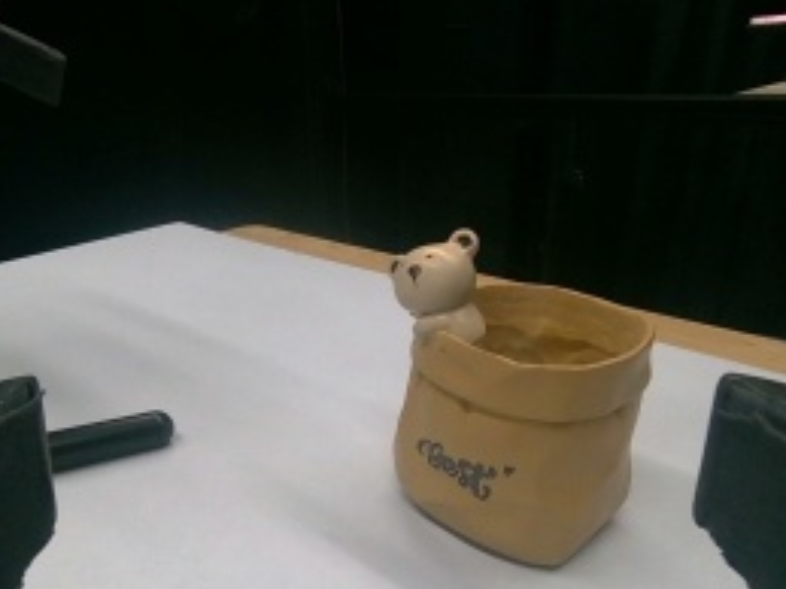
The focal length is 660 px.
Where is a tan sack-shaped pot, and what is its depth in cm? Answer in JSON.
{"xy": [520, 408], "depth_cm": 20.0}
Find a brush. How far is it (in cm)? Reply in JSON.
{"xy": [101, 441], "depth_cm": 29.5}
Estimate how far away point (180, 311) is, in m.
0.477
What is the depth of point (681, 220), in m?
1.754
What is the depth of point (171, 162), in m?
1.364
